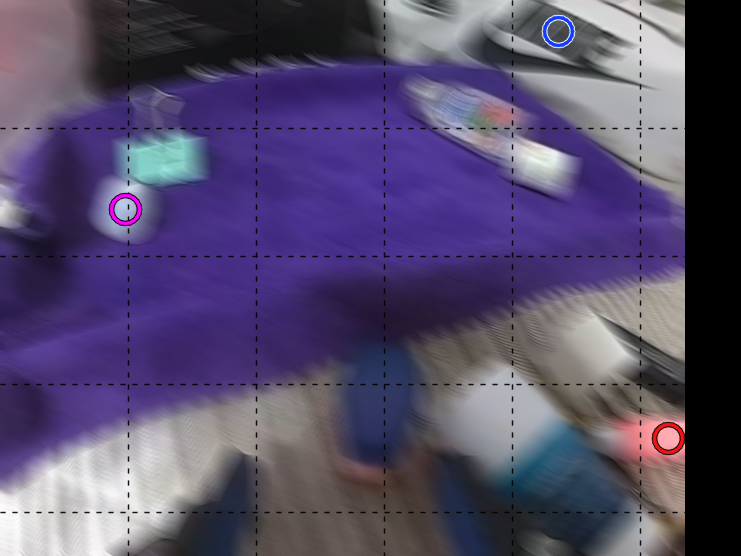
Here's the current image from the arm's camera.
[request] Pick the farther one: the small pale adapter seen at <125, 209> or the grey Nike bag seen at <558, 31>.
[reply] the grey Nike bag
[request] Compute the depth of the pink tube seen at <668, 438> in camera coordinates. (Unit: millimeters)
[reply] 120 millimetres
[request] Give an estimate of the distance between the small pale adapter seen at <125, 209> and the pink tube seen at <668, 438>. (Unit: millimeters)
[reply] 244 millimetres
